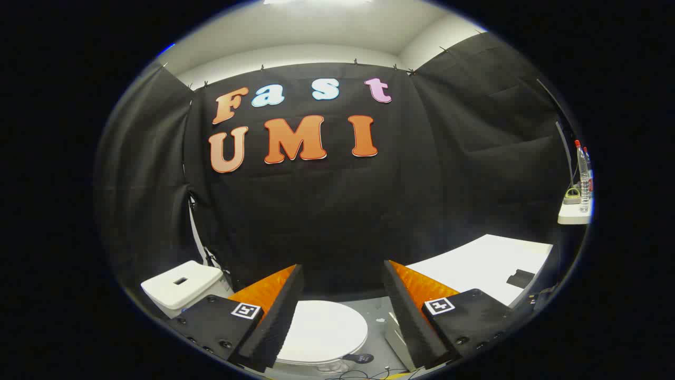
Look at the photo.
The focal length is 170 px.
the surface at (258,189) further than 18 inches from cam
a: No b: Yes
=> b: Yes
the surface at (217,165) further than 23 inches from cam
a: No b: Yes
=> b: Yes
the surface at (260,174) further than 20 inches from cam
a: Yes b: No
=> a: Yes
